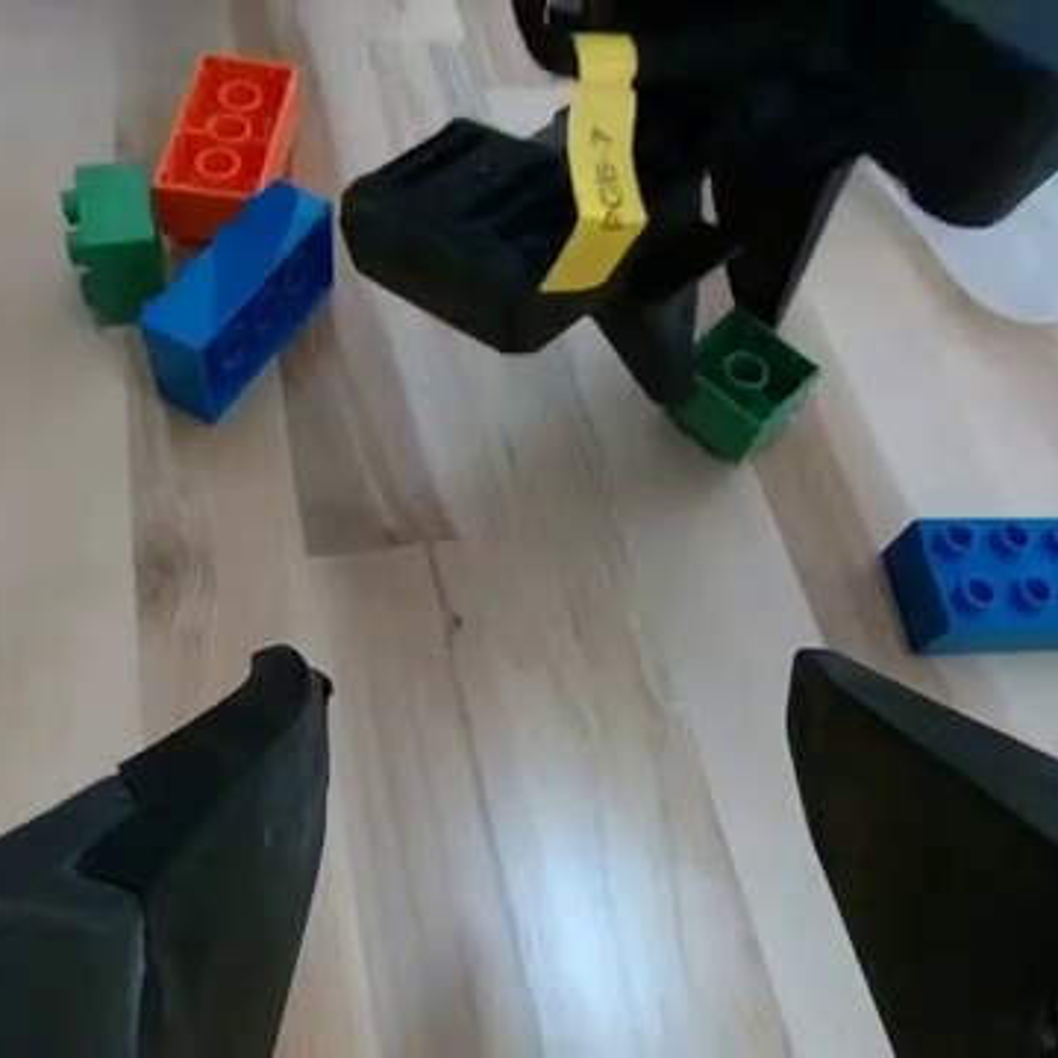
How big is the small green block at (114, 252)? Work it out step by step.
True span ≈ 4.4 cm
Edges: (98, 166), (128, 322)
Span in the image = √((128 - 98)² + (322 - 166)²) = 159 px
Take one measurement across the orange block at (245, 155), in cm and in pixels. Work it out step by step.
True span ≈ 3.8 cm
Edges: (175, 129), (285, 171)
Span in the image = √((285 - 175)² + (171 - 129)²) = 118 px
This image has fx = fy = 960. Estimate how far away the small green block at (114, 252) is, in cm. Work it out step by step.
Depth = focal length × true span / span in the image = 960 × 4.4 / 159 = 26.6 cm
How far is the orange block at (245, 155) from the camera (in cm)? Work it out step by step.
Depth = focal length × true span / span in the image = 960 × 3.8 / 118 = 30.9 cm
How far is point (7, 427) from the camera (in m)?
0.262
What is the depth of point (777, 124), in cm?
18.9
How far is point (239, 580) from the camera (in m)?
0.247
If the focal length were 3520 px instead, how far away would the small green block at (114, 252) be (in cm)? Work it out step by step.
Depth = focal length × true span / span in the image = 3520 × 4.4 / 159 = 97.4 cm
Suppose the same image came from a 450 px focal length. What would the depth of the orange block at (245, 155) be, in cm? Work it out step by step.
Depth = focal length × true span / span in the image = 450 × 3.8 / 118 = 14.5 cm
